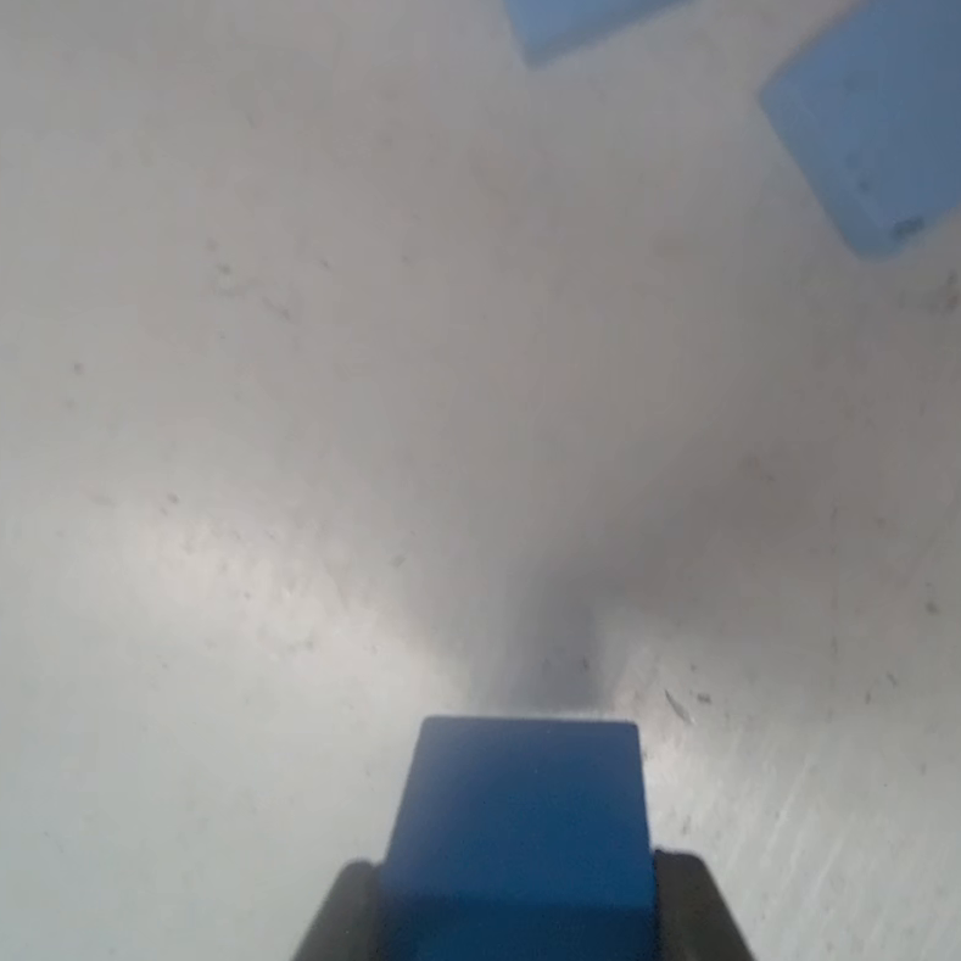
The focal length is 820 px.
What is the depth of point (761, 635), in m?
0.134
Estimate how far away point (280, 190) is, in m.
0.122
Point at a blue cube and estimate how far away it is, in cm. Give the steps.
Pixel: (520, 856)
Opposite edges: (385, 911), (654, 919)
Size in the image = √((654 − 385)² + (919 − 911)²) = 269 px
Physical size ≈ 2.6 cm
Depth = focal length × physical size / size in the image = 820 × 2.6 / 269 = 7.9 cm
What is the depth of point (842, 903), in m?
0.144
